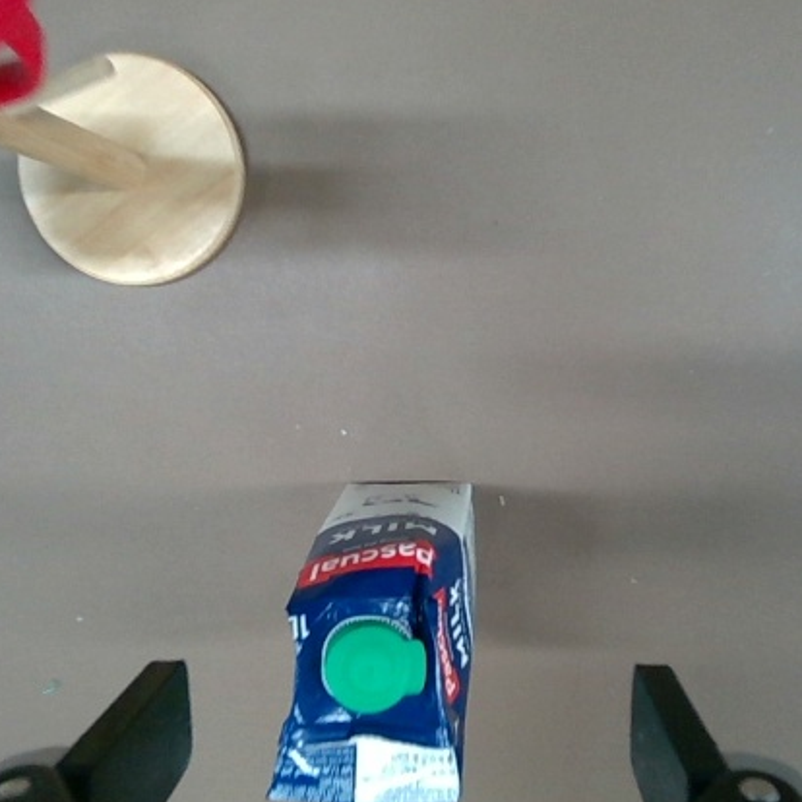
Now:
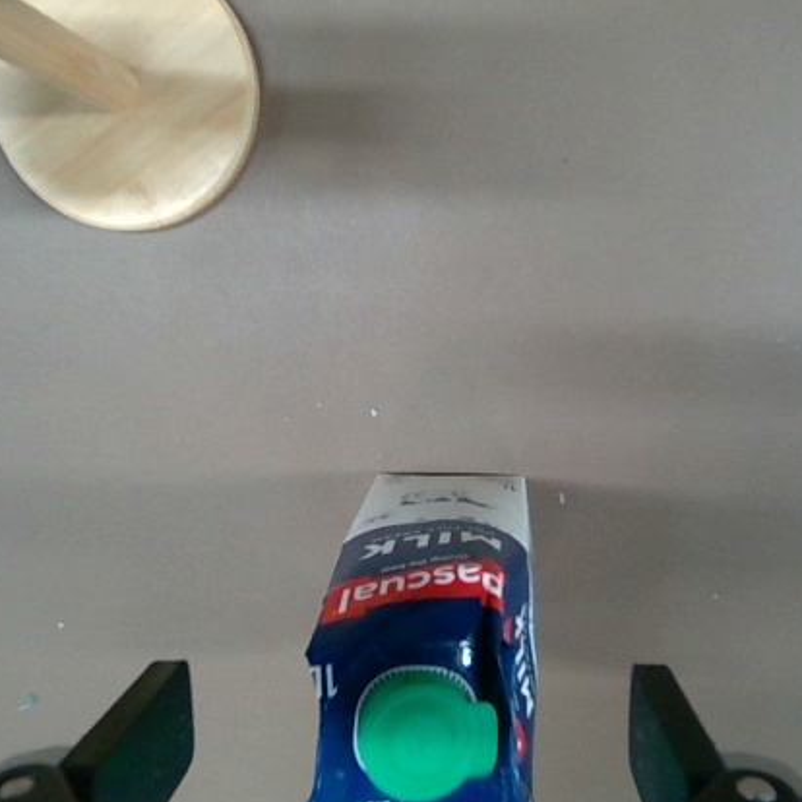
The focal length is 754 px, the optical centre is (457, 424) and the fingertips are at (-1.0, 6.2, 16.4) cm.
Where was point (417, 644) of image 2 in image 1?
[367, 600]
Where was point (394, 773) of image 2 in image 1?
[351, 692]
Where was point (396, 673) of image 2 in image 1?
[352, 621]
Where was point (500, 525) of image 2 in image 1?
[439, 518]
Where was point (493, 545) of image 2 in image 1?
[429, 531]
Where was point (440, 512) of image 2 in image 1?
[393, 509]
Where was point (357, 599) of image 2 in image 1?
[324, 570]
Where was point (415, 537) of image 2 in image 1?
[371, 527]
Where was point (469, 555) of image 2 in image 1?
[409, 537]
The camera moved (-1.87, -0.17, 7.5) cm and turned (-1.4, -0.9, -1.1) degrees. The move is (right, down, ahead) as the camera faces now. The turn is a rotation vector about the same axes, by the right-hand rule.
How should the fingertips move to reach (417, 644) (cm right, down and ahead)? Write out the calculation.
Same point in image 1: (367, 600)
Lens distortion: small
Corrected for the turn = (367, 600) rotated by (1.4, 0.9, 1.1) degrees = (376, 579)
Disparity in y = 579 - 644 = -65 px
Pixels from centre = 579 - 424 = 155 px
Depth = (focal length * move down - pixels from centre * move ahead) / disparity = (754 * (-0.17) - 155 * 7.5) / (-65) = (-128.18 - 1162.5) / (-65) = -1290.68 / (-65) = 19.9 cm
Right of the camera = (x - centre x) * depth / focal length = (417 - 457) * 19.9 / 754 = -1.1 cm
Down from the camera = (y - centre y) * depth / focal length = (644 - 424) * 19.9 / 754 = 5.8 cm
Offset = (right, down, depth) - fingertips = (-1.1, 5.8, 19.9) - (-1.0, 6.2, 16.4) = (-0.1, -0.4, 3.5) cm
Would closing now pinch that exact spot? no
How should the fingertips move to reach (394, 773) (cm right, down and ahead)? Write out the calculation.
Same point in image 1: (351, 692)
Lens distortion: small
Corrected for the turn = (351, 692) rotated by (1.4, 0.9, 1.1) degrees = (359, 669)
Disparity in y = 669 - 773 = -104 px
Pixels from centre = 669 - 424 = 245 px
Depth = (focal length * move down - pixels from centre * move ahead) / disparity = (754 * (-0.17) - 245 * 7.5) / (-104) = (-128.18 - 1837.5) / (-104) = -1965.68 / (-104) = 18.9 cm
Right of the camera = (x - centre x) * depth / focal length = (394 - 457) * 18.9 / 754 = -1.6 cm
Down from the camera = (y - centre y) * depth / focal length = (773 - 424) * 18.9 / 754 = 8.7 cm
Offset = (right, down, depth) - fingertips = (-1.6, 8.7, 18.9) - (-1.0, 6.2, 16.4) = (-0.6, 2.5, 2.5) cm
Would closing now pinch that exact spot? no
